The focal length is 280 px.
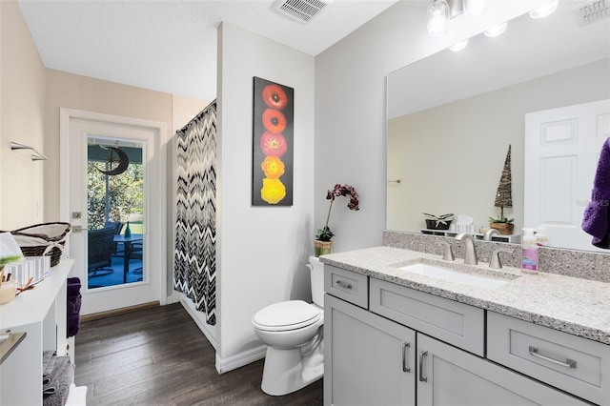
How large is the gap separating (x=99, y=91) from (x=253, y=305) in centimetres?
267

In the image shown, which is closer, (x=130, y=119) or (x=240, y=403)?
(x=240, y=403)

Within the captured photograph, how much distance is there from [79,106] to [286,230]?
2437mm

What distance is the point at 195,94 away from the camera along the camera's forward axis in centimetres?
333

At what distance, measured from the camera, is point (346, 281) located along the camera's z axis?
4.68 ft

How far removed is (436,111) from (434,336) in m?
1.22

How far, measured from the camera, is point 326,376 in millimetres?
1534

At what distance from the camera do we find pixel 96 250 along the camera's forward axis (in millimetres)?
3008

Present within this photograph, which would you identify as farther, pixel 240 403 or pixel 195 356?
pixel 195 356

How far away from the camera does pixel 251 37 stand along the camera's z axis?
6.95 ft

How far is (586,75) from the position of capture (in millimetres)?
1156

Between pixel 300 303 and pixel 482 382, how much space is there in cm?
126

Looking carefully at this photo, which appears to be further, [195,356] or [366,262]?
[195,356]

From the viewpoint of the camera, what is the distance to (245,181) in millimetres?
2102

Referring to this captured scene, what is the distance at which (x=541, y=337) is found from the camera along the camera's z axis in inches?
31.4

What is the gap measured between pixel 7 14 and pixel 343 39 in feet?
6.79

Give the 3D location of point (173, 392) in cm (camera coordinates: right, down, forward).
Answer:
(-82, 119, 179)

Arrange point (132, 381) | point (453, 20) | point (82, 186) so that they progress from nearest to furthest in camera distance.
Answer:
1. point (453, 20)
2. point (132, 381)
3. point (82, 186)

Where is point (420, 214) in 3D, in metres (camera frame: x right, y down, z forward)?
(0.70, 0.07, 1.72)

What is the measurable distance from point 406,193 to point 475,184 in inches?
15.4

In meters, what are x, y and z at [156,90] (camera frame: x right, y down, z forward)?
(-1.65, -1.26, 3.17)

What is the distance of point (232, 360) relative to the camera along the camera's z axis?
2.03m

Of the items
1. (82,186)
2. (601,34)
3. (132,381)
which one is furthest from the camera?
(82,186)
